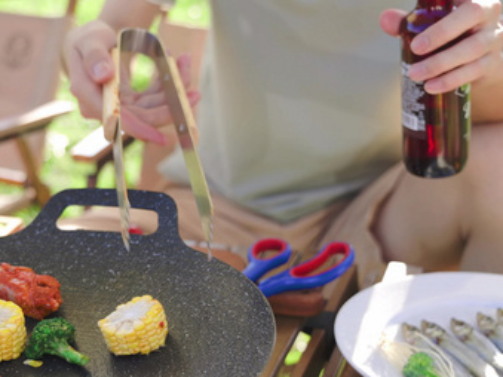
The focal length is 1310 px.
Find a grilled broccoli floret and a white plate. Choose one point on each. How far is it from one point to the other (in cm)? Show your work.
Grilled broccoli floret: at (54, 342), depth ≈ 99.2 cm
White plate: at (441, 309), depth ≈ 109.0 cm
Offset across the image ≈ 31.7 cm
Depth offset = 109.0 - 99.2 = 9.8 cm
Total distance = sqrt(offset across the image^2 + depth offset^2) = sqrt(31.7^2 + 9.8^2) = 33.2 cm
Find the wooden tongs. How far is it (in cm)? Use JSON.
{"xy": [177, 115], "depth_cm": 105.8}
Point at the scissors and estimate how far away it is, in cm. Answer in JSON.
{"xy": [297, 273], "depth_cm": 114.9}
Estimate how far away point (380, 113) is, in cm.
138.5
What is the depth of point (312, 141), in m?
1.42
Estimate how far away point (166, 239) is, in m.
1.10
